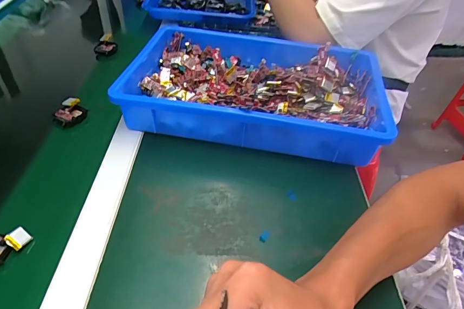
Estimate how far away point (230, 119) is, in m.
0.497
